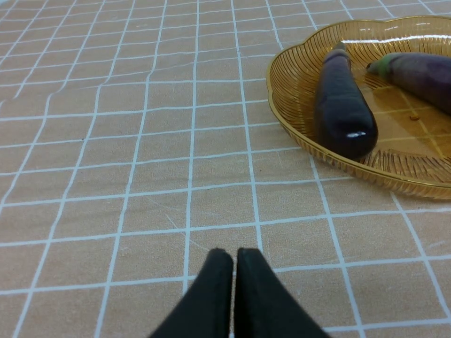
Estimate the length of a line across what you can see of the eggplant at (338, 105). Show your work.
Actual size ≈ 3.8 cm
Edges: (314, 115), (362, 96)
Size in the image = √((362 − 314)² + (115 − 96)²) = 52 px
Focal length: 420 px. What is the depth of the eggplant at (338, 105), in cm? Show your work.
Depth = focal length × actual size ÷ size in the image = 420 × 3.8 ÷ 52 = 30.7 cm
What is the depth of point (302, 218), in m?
0.28
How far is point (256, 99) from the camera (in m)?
0.40
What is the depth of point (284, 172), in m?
0.32
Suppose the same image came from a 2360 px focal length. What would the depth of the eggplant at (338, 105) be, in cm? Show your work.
Depth = focal length × actual size ÷ size in the image = 2360 × 3.8 ÷ 52 = 172.5 cm
